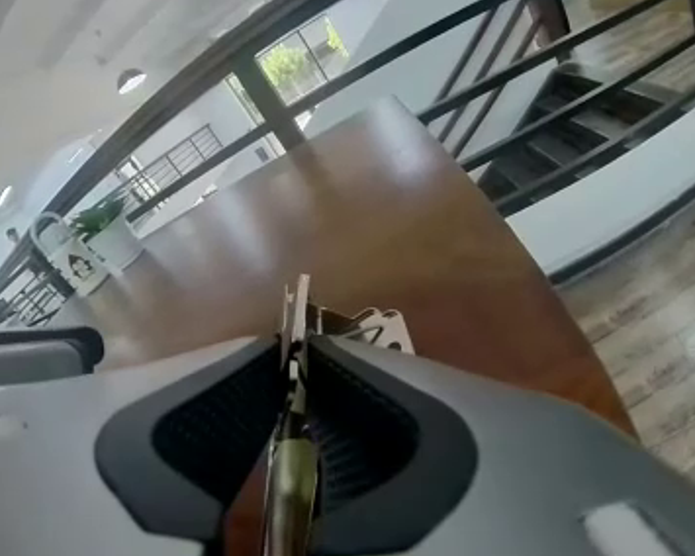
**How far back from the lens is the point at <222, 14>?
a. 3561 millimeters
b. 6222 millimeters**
a.

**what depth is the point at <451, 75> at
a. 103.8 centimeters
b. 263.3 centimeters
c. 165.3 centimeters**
c.

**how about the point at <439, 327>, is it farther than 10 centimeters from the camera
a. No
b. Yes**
b.

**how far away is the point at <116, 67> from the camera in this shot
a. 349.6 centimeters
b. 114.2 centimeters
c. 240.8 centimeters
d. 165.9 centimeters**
a.

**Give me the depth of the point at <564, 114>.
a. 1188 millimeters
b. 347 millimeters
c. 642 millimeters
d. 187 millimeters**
c.

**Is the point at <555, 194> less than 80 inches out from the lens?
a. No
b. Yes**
b.

